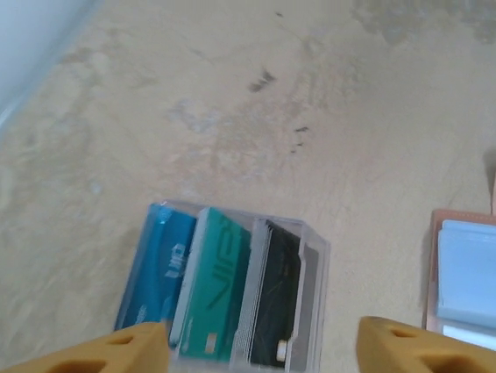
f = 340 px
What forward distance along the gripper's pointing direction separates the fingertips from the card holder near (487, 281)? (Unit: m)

Counting only the direction the gripper points, the card holder near (487, 281) is ahead of the jaw tips by 0.118 meters.

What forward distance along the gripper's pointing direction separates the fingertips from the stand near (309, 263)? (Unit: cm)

Counting only the direction the gripper points, the stand near (309, 263) is ahead of the jaw tips by 14.3 centimeters.

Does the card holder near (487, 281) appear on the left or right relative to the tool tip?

Relative to my fingers, the card holder near (487, 281) is on my right.

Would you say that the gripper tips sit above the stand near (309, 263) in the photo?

No.

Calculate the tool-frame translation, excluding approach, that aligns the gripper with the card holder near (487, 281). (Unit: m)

To line the gripper up with the card holder near (487, 281) in its own frame, it should move 0.157 meters right and 0.075 meters down.

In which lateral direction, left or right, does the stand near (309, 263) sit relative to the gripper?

In the photo, the stand near (309, 263) is found to the right of the gripper.

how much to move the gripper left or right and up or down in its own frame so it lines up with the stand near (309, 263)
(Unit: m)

The in-plane displacement from the gripper axis to the stand near (309, 263) amounts to 0.038 meters right and 0.078 meters down.

